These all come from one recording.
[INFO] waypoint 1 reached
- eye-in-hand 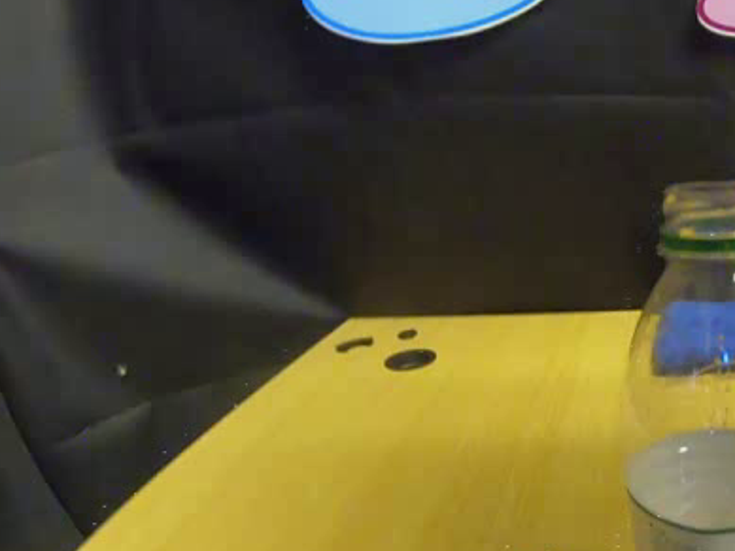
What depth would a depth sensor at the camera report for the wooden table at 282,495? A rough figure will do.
Approx. 0.40 meters.
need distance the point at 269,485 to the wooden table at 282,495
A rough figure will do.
Approx. 0.02 meters.
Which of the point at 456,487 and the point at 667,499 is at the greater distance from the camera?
The point at 456,487.
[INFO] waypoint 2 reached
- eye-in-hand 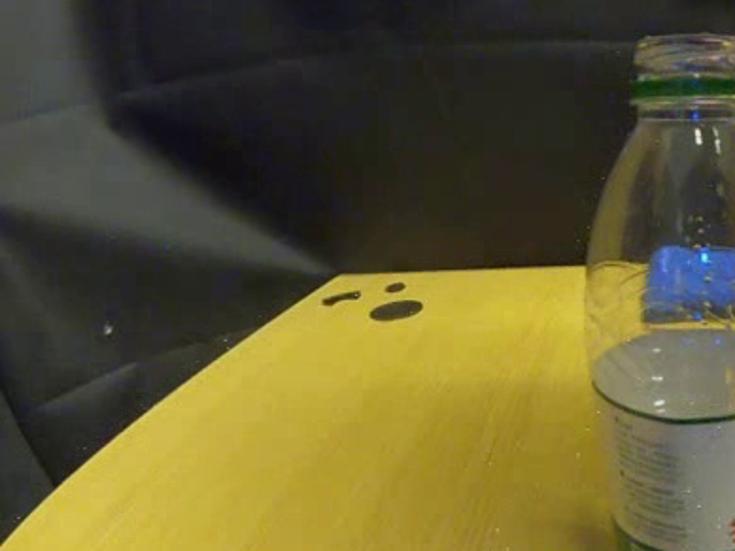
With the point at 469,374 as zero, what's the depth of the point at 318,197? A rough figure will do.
Approx. 0.22 meters.
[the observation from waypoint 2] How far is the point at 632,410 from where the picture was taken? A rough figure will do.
Approx. 0.13 meters.
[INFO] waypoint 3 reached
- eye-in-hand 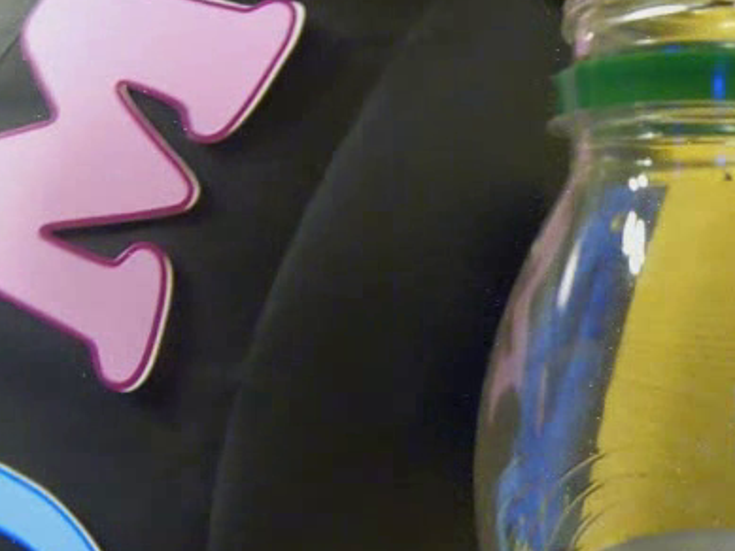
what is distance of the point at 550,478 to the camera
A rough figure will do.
Approx. 0.07 meters.
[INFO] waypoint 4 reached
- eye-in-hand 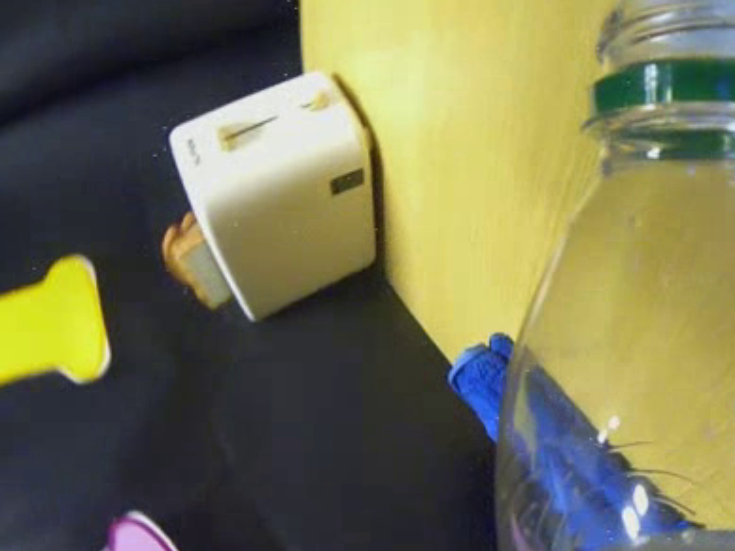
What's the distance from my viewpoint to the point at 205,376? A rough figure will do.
Approx. 0.54 meters.
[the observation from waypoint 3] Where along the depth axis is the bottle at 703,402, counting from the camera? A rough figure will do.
Approx. 0.06 meters.
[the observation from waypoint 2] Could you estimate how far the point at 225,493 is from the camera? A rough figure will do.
Approx. 0.34 meters.
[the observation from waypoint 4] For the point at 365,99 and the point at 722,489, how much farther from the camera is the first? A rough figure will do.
Approx. 0.44 meters.
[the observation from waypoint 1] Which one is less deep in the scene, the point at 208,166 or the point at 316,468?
The point at 316,468.
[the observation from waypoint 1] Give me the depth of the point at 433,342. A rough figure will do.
Approx. 0.61 meters.
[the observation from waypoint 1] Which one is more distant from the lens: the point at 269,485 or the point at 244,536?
The point at 269,485.
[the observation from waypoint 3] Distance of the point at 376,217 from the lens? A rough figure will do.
Approx. 0.49 meters.
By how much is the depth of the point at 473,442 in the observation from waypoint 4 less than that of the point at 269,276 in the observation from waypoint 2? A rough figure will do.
0.22 meters.
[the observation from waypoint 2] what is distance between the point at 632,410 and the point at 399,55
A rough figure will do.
Approx. 0.50 meters.
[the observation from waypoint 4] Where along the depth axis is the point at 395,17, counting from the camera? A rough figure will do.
Approx. 0.39 meters.
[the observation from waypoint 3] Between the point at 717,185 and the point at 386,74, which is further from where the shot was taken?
The point at 386,74.
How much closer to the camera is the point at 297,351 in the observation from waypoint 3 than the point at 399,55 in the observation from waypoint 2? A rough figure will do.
0.08 meters.
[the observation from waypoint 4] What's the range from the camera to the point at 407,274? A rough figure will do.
Approx. 0.57 meters.
